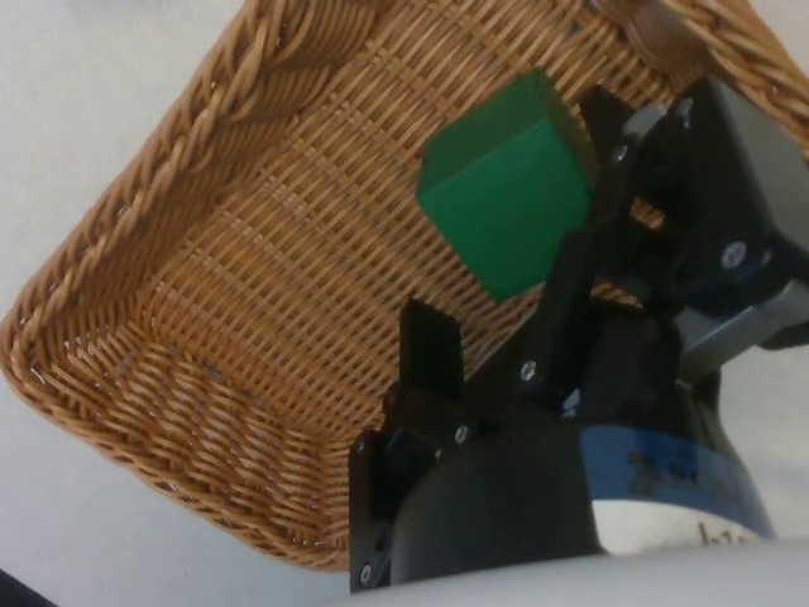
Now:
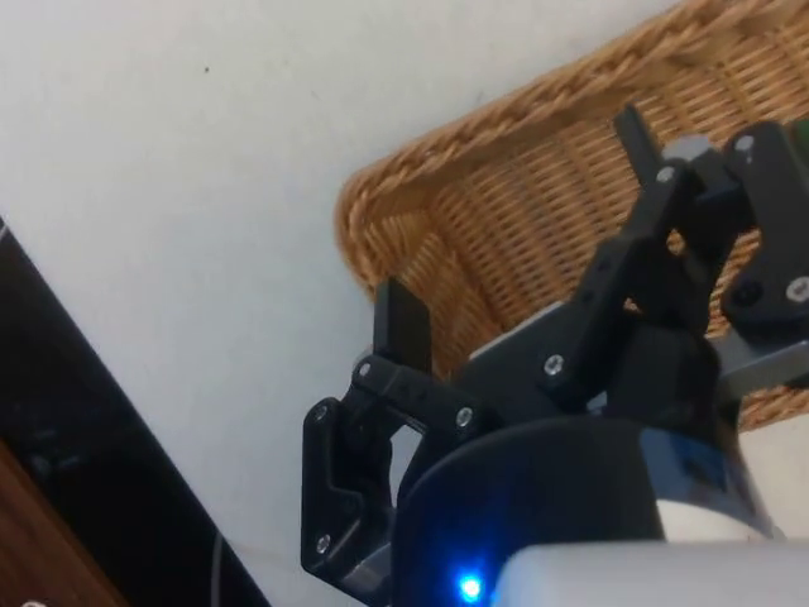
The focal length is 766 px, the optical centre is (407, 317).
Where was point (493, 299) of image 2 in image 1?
[247, 386]
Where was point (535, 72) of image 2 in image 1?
hidden
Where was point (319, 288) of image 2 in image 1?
hidden
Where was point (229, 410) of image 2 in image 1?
[82, 551]
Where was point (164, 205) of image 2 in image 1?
out of view
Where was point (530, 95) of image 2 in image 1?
[104, 207]
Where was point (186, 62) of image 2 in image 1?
out of view
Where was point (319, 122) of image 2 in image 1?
[1, 264]
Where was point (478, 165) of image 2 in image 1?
[147, 268]
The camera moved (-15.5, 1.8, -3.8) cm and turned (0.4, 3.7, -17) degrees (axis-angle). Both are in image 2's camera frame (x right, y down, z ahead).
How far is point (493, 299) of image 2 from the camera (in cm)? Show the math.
Same point in image 1: (247, 386)
Lens distortion: small
Without the rotation = (247, 386) rotated by (-0.4, -3.7, 17) degrees = (181, 334)
Parallax in x = 181 - 493 = -312 px
Pixels from centre = 181 - 407 = -226 px
Depth = (focal length * move right - pixels from centre * move ahead) / parallax = (766 * (-15.5) - (-226) * (-3.8)) / (-312) = (-11873 - 858.8) / (-312) = -12731.8 / (-312) = 40.8 cm
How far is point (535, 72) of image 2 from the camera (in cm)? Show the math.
Same point in image 1: hidden, so can't triangulate
Depth: about 35.6 cm
